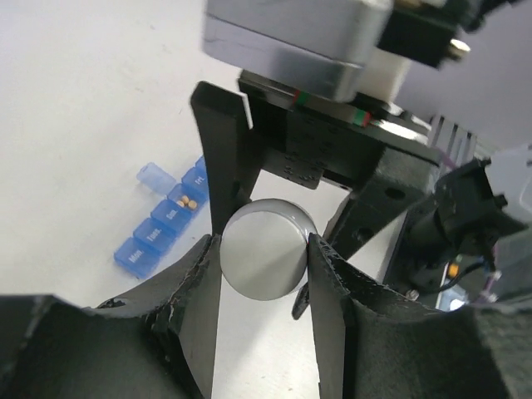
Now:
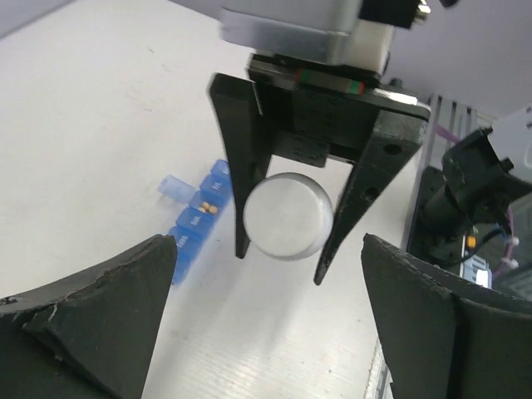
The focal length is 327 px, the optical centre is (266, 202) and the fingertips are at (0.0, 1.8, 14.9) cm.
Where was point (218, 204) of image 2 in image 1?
[198, 199]
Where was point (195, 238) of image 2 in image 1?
[168, 232]
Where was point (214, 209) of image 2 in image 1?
[193, 204]
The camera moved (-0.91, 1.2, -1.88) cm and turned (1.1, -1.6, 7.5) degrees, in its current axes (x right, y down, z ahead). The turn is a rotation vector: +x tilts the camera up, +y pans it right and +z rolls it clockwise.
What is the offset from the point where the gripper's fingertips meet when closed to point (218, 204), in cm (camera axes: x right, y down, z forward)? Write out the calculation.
Match in image 1: (198, 199)
Lens distortion: small
With the camera's turn undone = (198, 199) rotated by (-1.1, 1.6, -7.5) degrees = (208, 214)
Disparity in x = 208 − 218 = -10 px
Pixels from centre = 208 − 266 = -58 px
Depth = (focal length × move right − pixels from centre × move ahead) ÷ disparity = (327 × (-0.91) − (-58) × (-1.88)) ÷ (-10) = (-297.57 − 109.04) ÷ (-10) = -406.61 ÷ (-10) = 40.7 cm
Right of the camera = (x − centre x) × depth ÷ focal length = (218 − 266) × 40.7 ÷ 327 = -6.0 cm
Down from the camera = (y − centre y) × depth ÷ focal length = (204 − 202) × 40.7 ÷ 327 = 0.2 cm
From the fingertips = (right, down, depth) − fingertips = (-6.0, 0.2, 40.7) − (0.0, 1.8, 14.9) = (-6.0, -1.6, 25.8) cm
Is that point where the fingertips would close? no
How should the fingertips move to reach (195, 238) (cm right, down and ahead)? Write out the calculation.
Match in image 1: (168, 232)
Lens distortion: small
With the camera's turn undone = (168, 232) rotated by (-1.1, 1.6, -7.5) degrees = (183, 250)
Disparity in x = 183 − 195 = -12 px
Pixels from centre = 183 − 266 = -83 px
Depth = (focal length × move right − pixels from centre × move ahead) ÷ disparity = (327 × (-0.91) − (-83) × (-1.88)) ÷ (-12) = (-297.57 − 156.04) ÷ (-12) = -453.61 ÷ (-12) = 37.8 cm
Right of the camera = (x − centre x) × depth ÷ focal length = (195 − 266) × 37.8 ÷ 327 = -8.2 cm
Down from the camera = (y − centre y) × depth ÷ focal length = (238 − 202) × 37.8 ÷ 327 = 4.2 cm
From the fingertips = (right, down, depth) − fingertips = (-8.2, 4.2, 37.8) − (0.0, 1.8, 14.9) = (-8.2, 2.4, 22.9) cm
Is that point where the fingertips would close? no
